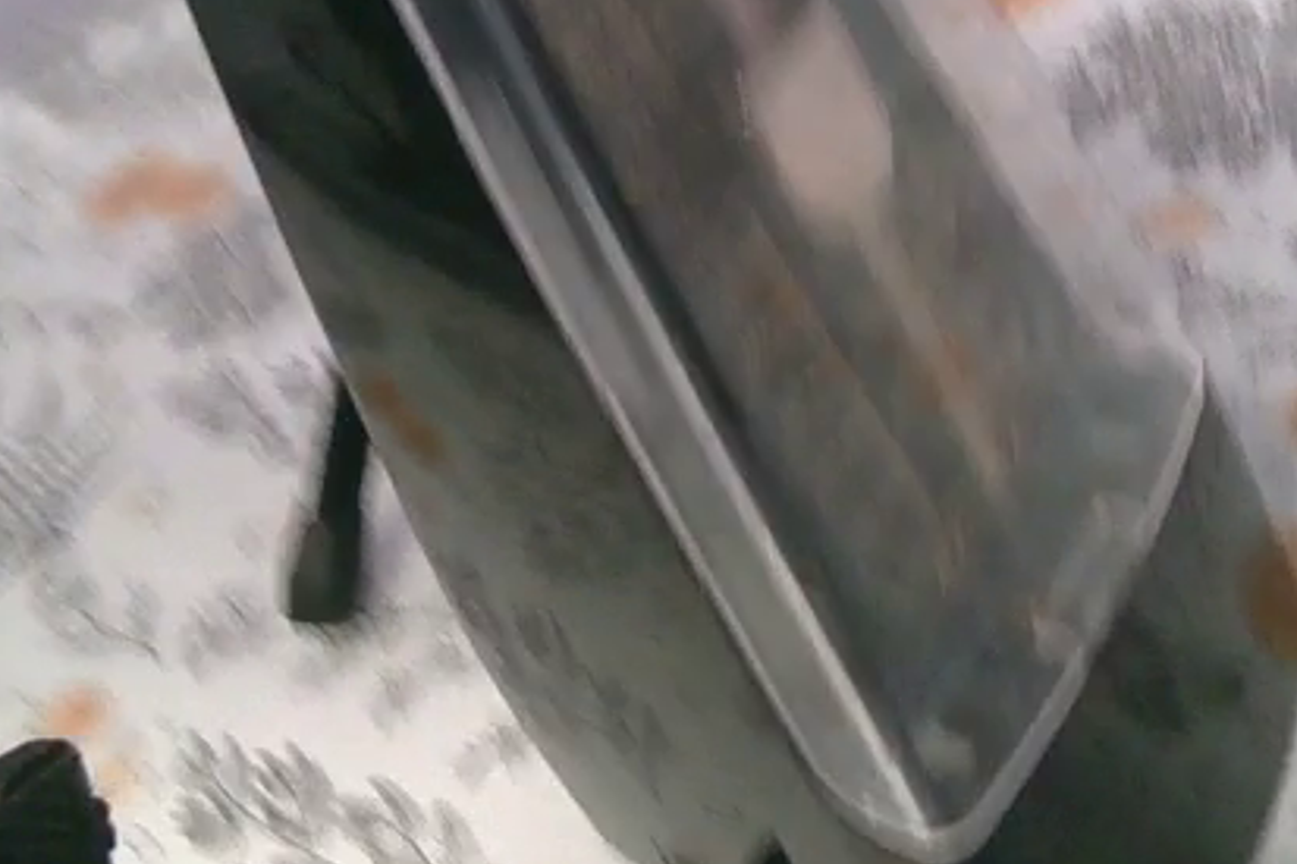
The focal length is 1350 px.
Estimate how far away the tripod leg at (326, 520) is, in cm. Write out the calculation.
Physical size ≈ 4.5 cm
Edges: (322, 624), (331, 417)
Apparent size = sqrt((331 - 322)^2 + (624 - 417)^2) = 207 px
Distance from the camera = focal length * physical size / apparent size = 1350 * 4.5 / 207 = 29.3 cm
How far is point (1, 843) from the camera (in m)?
0.08
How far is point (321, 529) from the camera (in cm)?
29.2
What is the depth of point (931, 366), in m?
0.15
